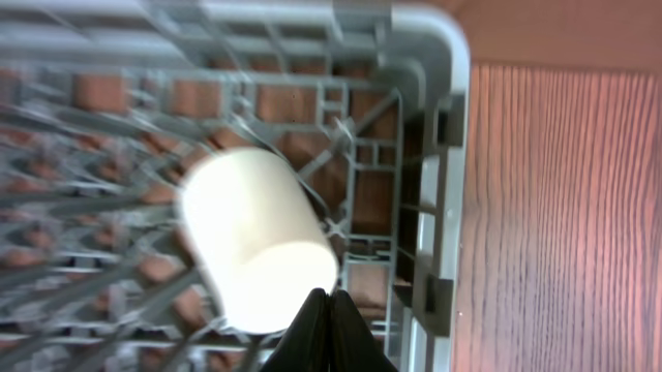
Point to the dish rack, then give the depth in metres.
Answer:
(434,155), 0.187 metres

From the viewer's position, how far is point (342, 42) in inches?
7.78

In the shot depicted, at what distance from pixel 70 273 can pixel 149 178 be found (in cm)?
9.4

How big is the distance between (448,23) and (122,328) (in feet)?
0.987

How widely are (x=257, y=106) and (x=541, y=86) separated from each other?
232 millimetres

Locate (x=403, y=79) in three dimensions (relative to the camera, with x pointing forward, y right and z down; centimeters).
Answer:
(22.9, 5.2, -7.2)

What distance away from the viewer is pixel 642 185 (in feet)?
0.894

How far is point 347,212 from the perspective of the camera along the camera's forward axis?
0.835 ft

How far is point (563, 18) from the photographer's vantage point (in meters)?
0.261

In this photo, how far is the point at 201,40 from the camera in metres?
0.199

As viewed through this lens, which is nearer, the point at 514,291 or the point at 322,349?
the point at 322,349

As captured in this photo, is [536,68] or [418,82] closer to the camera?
[418,82]

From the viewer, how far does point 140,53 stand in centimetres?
21.7

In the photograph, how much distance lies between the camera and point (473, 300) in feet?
0.894

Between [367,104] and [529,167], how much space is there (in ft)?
0.468

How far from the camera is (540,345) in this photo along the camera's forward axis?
274 mm

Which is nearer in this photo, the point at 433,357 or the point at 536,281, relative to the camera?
the point at 433,357

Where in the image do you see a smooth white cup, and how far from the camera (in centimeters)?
(258, 243), 14.7 centimeters

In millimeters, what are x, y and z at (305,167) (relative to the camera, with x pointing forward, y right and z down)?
(252, -17, -13)
